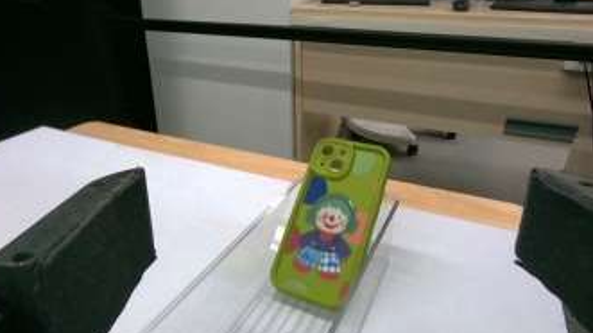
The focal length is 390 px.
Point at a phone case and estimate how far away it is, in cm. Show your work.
Position in the image: (321, 253)
Edges: (305, 299), (360, 144)
Apparent size = √((360 - 305)² + (299 - 144)²) = 164 px
Real size ≈ 15.1 cm
Depth = focal length × real size / apparent size = 390 × 15.1 / 164 = 35.9 cm
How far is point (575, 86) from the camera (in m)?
1.228
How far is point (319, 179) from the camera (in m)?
0.372
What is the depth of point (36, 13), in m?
1.417
